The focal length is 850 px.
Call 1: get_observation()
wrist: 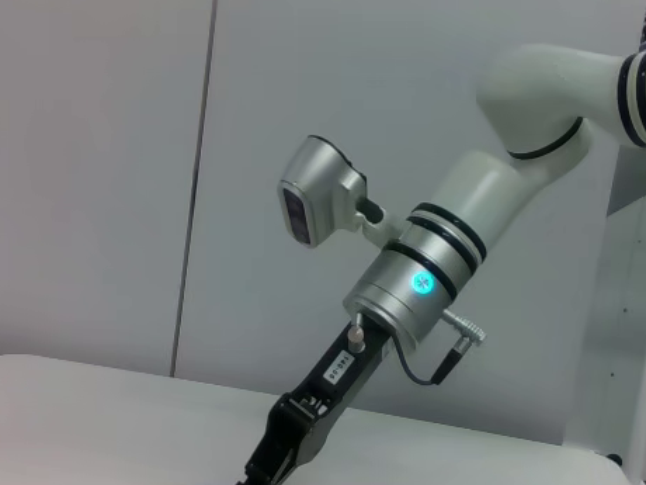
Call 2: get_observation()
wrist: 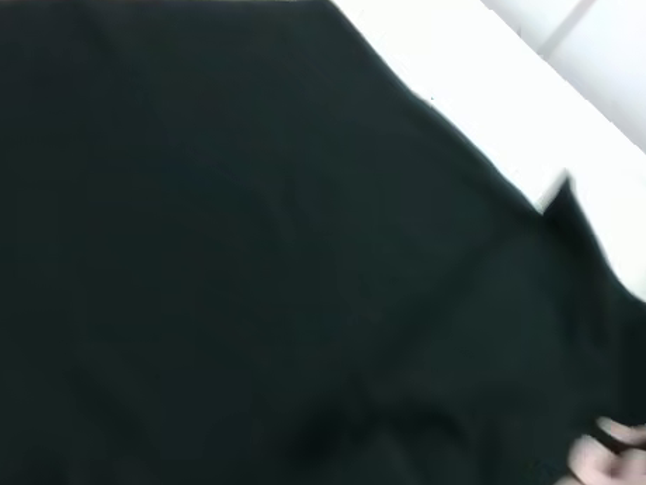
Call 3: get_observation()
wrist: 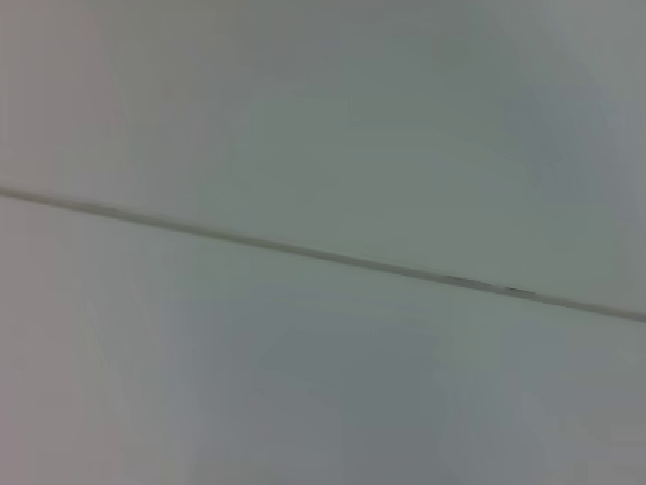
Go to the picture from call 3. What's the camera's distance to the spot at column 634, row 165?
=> 49.5 centimetres
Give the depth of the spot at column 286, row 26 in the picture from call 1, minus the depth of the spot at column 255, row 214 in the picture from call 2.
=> 32.2 centimetres
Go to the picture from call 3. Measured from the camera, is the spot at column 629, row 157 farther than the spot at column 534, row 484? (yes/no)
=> yes
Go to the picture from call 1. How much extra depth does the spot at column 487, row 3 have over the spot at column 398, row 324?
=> 26.4 centimetres
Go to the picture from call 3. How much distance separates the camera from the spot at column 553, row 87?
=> 51.8 centimetres
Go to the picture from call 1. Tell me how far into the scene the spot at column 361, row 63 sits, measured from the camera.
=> 74.5 centimetres
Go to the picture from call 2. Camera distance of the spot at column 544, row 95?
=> 79.9 centimetres
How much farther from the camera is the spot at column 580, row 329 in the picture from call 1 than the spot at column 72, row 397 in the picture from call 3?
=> 53.5 centimetres
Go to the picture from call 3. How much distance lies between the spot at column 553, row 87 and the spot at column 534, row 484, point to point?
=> 30.8 centimetres
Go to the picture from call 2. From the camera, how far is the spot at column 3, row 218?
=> 34.3 centimetres
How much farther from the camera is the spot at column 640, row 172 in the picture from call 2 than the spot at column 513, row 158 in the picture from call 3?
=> 38.2 centimetres
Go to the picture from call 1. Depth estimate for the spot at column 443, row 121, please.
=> 74.3 centimetres
